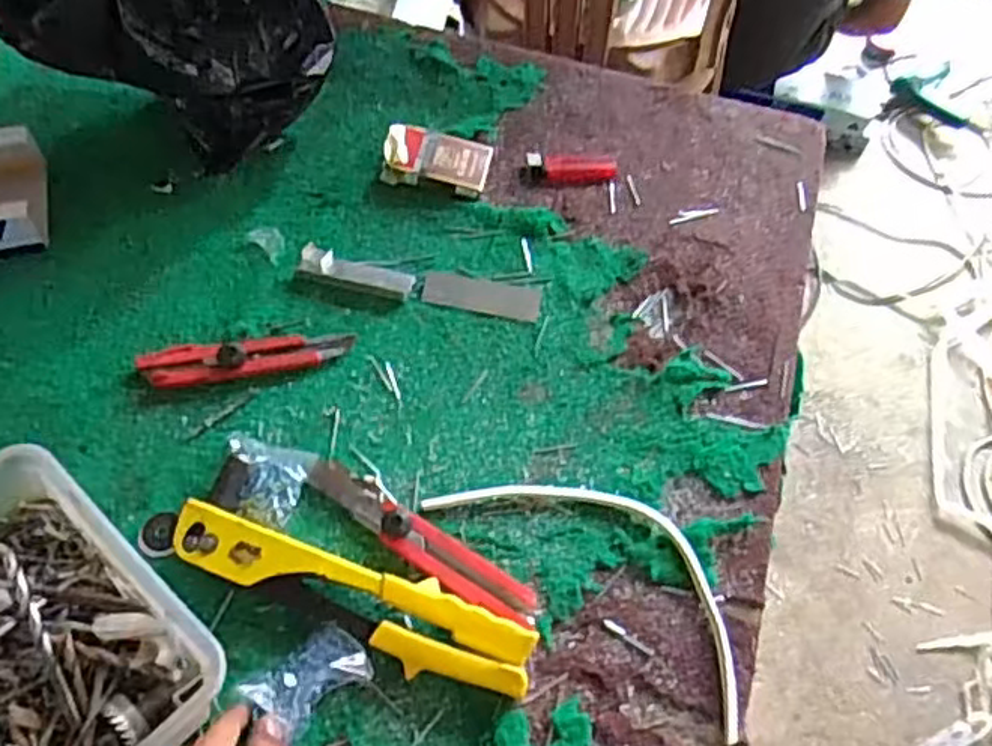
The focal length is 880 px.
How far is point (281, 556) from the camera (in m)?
0.56
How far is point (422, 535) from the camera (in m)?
0.59
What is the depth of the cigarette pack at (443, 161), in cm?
77.3
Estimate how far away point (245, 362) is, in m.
0.66
